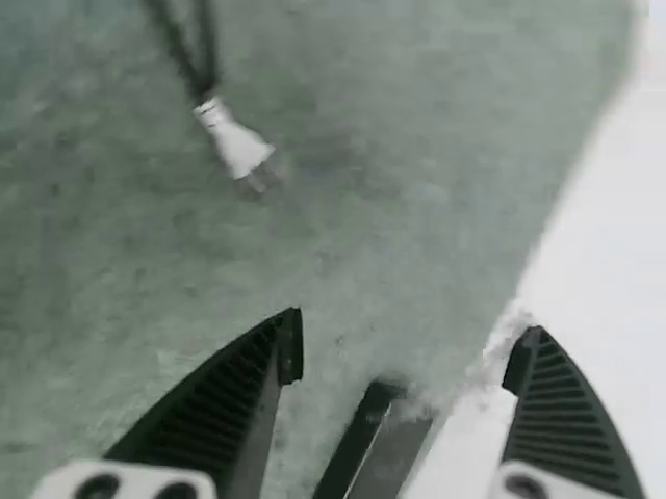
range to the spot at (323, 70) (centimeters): 27
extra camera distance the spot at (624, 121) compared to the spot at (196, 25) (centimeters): 24
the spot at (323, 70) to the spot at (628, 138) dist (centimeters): 34
